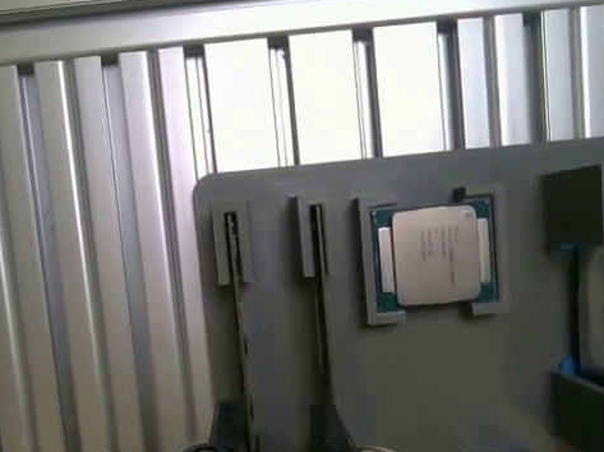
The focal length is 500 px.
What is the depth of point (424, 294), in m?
0.22
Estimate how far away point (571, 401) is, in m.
0.23
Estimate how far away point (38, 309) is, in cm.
25.0
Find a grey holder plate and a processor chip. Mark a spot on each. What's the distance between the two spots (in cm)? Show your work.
Grey holder plate: at (433, 381), depth ≈ 23.8 cm
Processor chip: at (436, 243), depth ≈ 22.0 cm
Offset across the image ≈ 6.5 cm
Depth offset = 23.8 - 22.0 = 1.8 cm
Straight-line distance = √(offset across the image² + depth offset²) = √(6.5² + 1.8²) = 6.7 cm
